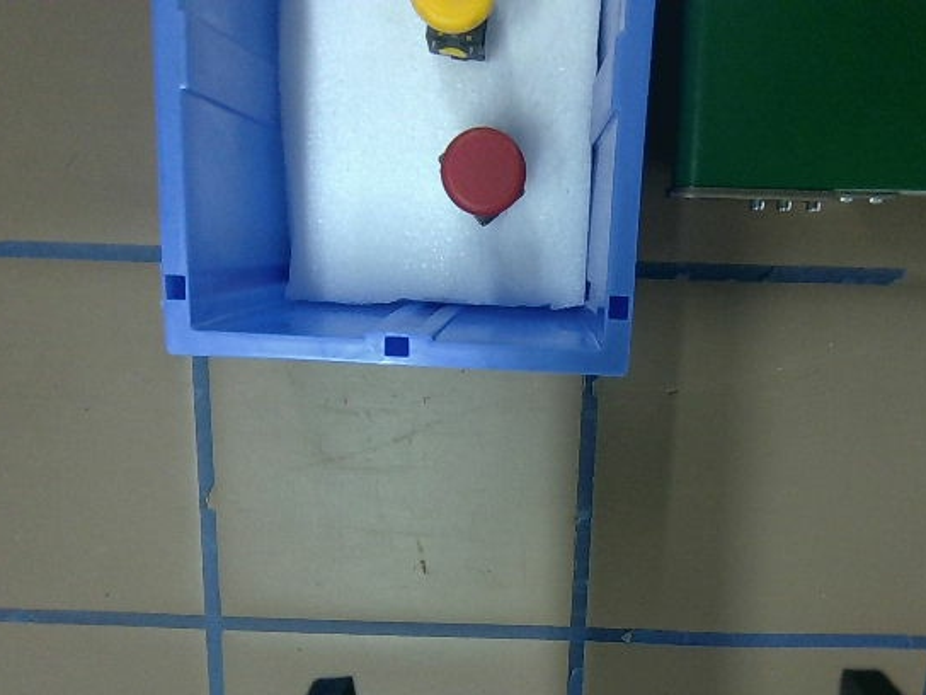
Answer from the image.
Before I do anything, I need to know how wide the red button near (x=482, y=171) is.
It's about 38mm across.
If I'm looking through this camera, how far away is the red button near (x=482, y=171)?
About 352mm.
